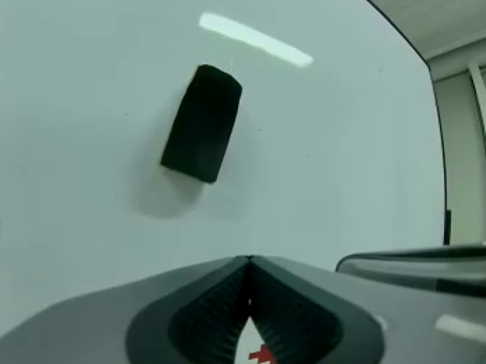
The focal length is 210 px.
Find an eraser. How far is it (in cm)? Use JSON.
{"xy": [202, 123], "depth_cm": 19.8}
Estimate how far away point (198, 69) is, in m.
0.200
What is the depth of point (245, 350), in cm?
19.3
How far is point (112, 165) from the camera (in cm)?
16.6
